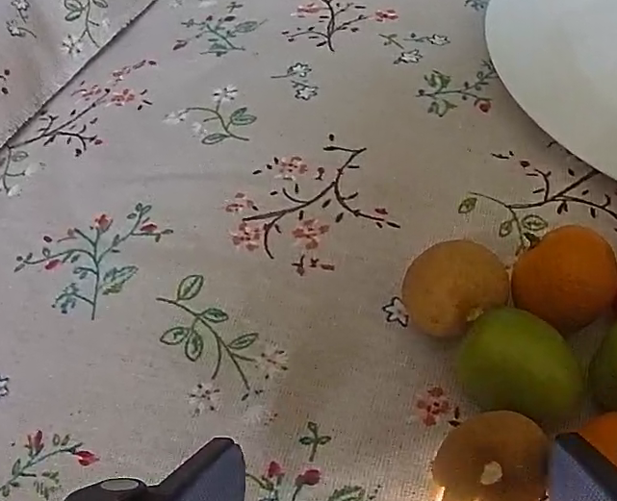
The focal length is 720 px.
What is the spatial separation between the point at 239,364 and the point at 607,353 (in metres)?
0.10

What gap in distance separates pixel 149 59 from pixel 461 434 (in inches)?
8.80

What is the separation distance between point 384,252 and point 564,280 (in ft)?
0.20

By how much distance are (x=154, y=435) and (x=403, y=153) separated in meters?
0.13

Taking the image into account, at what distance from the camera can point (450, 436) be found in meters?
0.17

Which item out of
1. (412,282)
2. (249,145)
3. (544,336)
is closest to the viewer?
(544,336)

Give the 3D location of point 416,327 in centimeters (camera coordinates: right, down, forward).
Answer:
(3.1, 2.3, 20.9)

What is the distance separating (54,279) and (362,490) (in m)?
0.13

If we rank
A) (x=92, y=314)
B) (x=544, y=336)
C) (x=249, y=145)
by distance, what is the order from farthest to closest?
1. (x=249, y=145)
2. (x=92, y=314)
3. (x=544, y=336)

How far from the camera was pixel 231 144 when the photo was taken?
26.5 centimetres

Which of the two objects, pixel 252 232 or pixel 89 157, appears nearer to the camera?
pixel 252 232

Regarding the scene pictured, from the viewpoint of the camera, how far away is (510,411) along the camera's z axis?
6.84 inches

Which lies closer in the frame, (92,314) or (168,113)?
(92,314)

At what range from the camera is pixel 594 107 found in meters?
0.25

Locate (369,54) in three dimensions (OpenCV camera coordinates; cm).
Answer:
(2.4, -8.3, 29.5)

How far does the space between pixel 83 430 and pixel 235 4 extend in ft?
0.72

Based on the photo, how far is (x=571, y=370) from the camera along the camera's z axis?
0.17 metres

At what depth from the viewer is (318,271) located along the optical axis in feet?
0.74

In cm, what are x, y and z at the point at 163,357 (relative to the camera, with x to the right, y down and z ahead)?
(-4.4, 3.1, 21.1)

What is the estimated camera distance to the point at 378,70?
28.7 cm

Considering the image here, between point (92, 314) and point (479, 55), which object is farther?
point (479, 55)

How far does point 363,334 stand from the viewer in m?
0.21

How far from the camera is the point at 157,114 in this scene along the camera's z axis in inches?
11.22
